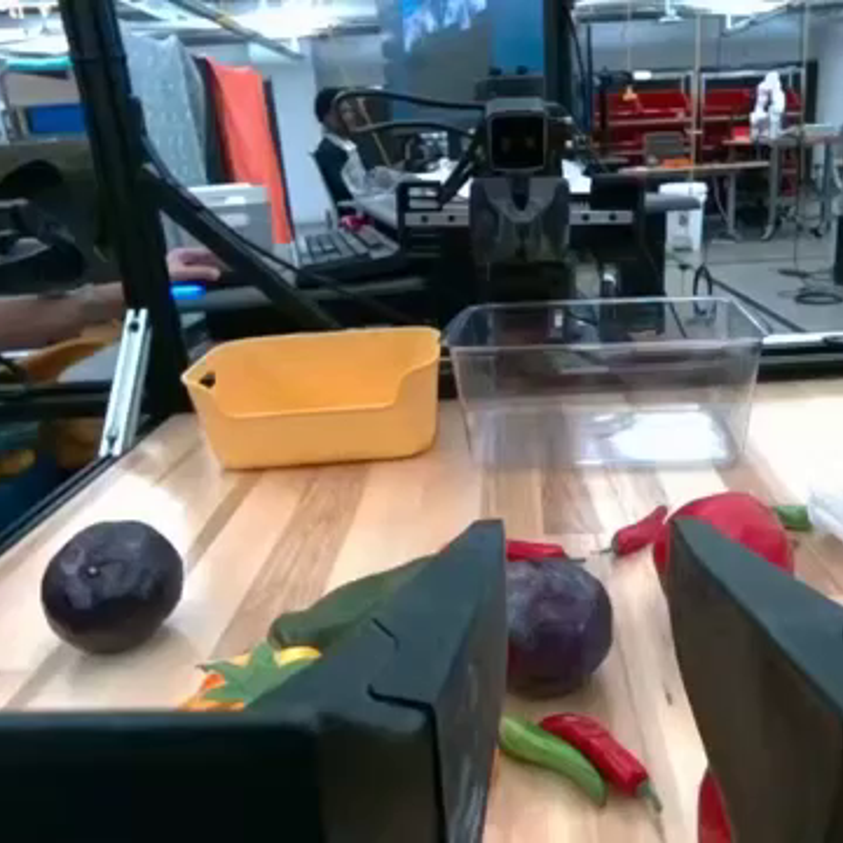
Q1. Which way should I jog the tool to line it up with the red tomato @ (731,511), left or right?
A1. right

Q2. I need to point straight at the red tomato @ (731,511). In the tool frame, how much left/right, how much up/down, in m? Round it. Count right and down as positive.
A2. [0.09, 0.11]

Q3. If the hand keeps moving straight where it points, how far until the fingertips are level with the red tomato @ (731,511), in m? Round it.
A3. 0.23

